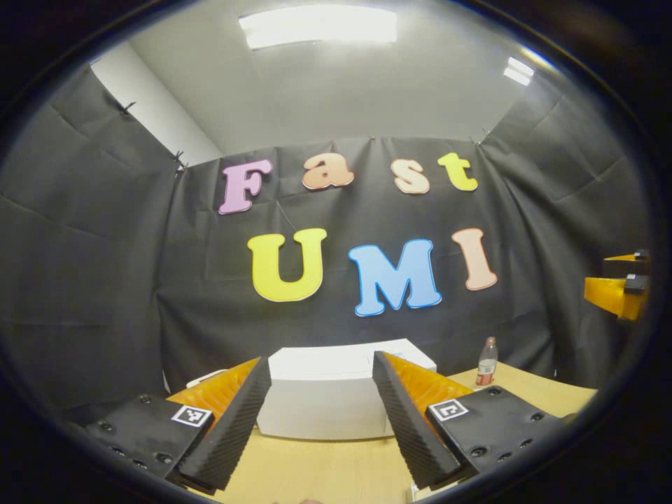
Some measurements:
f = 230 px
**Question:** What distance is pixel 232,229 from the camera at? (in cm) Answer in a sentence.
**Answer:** Seen from the camera, pixel 232,229 lies at a depth of 100.8 cm.

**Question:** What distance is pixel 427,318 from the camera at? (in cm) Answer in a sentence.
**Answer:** Seen from the camera, pixel 427,318 lies at a depth of 83.3 cm.

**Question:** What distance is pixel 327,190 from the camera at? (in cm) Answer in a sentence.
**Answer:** Seen from the camera, pixel 327,190 lies at a depth of 105.6 cm.

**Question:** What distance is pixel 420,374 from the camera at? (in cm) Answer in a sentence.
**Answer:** Seen from the camera, pixel 420,374 lies at a depth of 10.4 cm.

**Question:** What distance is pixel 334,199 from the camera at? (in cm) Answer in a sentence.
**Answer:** Seen from the camera, pixel 334,199 lies at a depth of 103.5 cm.

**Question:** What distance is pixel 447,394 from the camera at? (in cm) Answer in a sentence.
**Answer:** Seen from the camera, pixel 447,394 lies at a depth of 7.6 cm.

